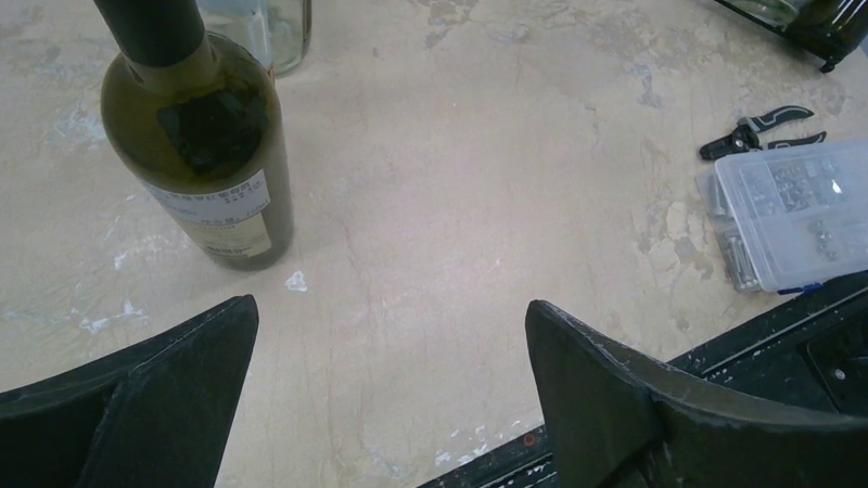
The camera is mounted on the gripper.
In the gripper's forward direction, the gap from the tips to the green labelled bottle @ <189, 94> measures 2.9 inches.
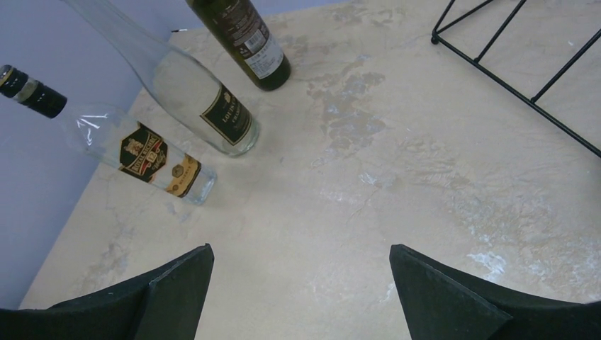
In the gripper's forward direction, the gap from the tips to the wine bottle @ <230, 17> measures 14.5 inches.
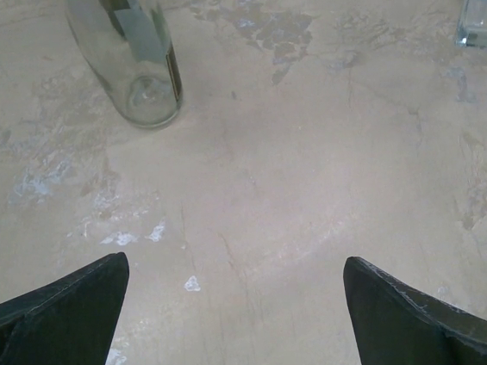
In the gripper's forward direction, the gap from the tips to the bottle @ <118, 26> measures 8.5 inches.
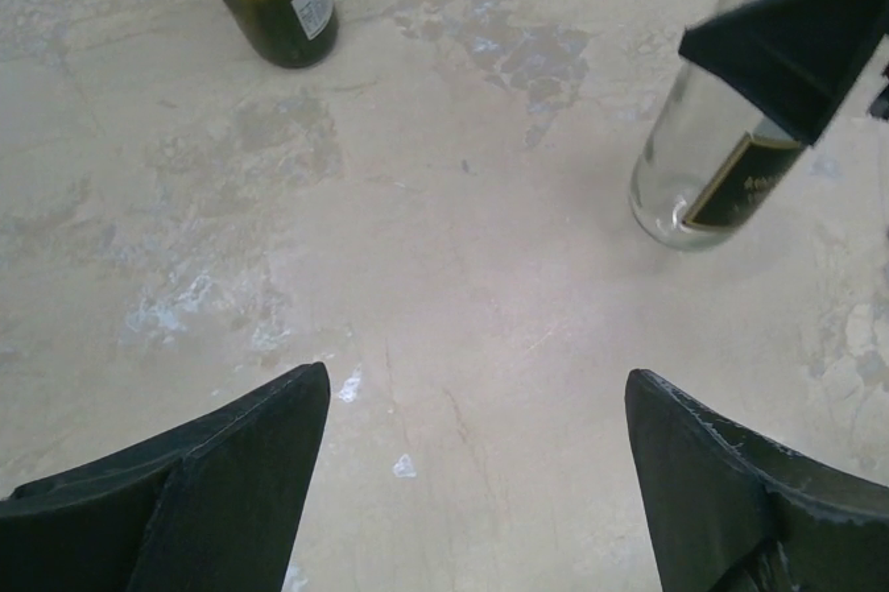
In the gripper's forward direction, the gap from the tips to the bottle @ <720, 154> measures 6.8 inches.
